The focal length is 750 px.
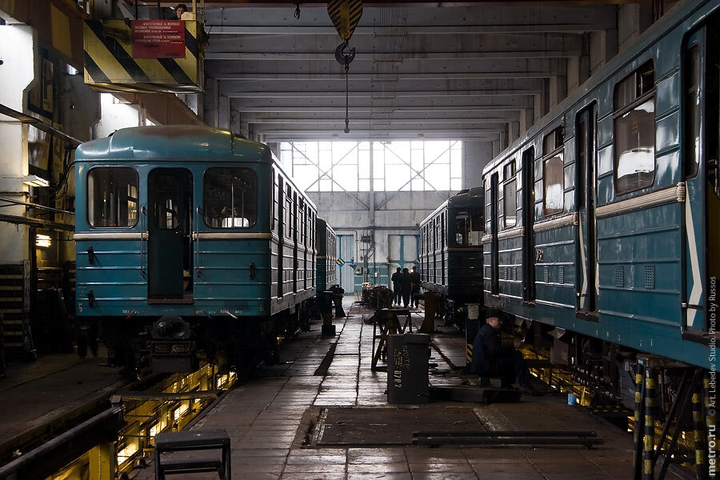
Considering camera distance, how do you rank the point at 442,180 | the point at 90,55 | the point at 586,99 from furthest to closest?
the point at 442,180, the point at 90,55, the point at 586,99

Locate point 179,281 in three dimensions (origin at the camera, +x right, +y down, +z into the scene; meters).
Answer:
(-2.39, 0.55, 9.91)

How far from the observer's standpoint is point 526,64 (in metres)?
18.6

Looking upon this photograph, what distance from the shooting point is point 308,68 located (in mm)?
18500

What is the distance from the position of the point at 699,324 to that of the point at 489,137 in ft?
76.3

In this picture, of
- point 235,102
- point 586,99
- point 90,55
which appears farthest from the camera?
point 235,102

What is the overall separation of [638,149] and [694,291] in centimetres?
143

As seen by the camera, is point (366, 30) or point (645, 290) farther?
point (366, 30)

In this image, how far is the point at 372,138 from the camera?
27.6m

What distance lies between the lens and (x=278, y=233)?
33.7 ft

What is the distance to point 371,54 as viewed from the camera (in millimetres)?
16656

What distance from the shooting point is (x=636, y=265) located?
214 inches

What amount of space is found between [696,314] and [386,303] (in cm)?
1102

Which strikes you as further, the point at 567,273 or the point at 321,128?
the point at 321,128

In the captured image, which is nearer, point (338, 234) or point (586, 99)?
point (586, 99)

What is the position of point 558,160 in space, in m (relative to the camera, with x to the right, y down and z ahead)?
(2.09, -0.84, 7.88)

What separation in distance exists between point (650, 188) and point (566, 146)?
2384 millimetres

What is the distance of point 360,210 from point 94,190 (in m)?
27.7

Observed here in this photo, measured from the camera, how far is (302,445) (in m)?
6.23

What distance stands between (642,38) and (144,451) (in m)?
5.90

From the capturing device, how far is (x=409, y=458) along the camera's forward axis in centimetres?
582

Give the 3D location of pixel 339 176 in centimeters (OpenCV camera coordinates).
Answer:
(-100, -313, 3684)

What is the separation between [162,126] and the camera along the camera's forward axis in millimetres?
9695
